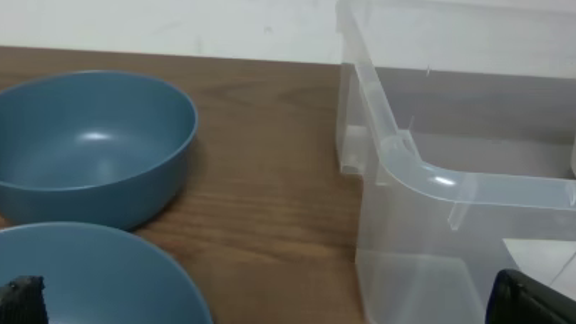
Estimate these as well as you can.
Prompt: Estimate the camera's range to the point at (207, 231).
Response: 342 mm

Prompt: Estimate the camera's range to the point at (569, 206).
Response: 193 mm

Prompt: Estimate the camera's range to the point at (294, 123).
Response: 483 mm

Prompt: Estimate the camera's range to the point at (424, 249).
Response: 225 mm

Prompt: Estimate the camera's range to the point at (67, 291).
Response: 253 mm

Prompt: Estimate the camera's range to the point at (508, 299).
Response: 87 mm

